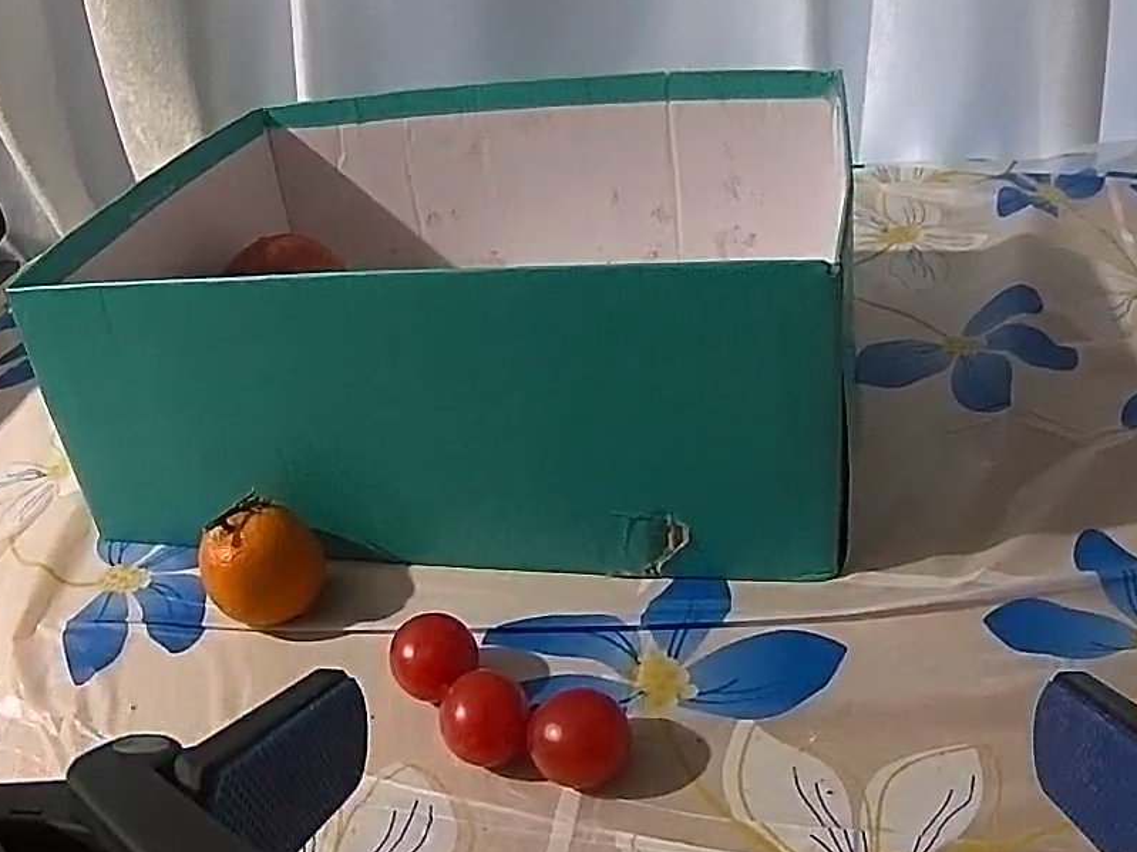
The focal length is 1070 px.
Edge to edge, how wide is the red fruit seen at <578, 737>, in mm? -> 25
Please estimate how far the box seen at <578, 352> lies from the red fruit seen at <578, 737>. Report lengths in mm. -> 104
